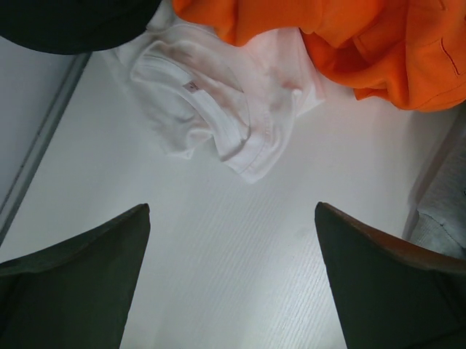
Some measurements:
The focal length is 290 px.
| the white cloth at (199, 87) offset from the jaw tips along pointing direction (mm) | 160 |
| required lateral move for the white cloth at (199, 87) | left |
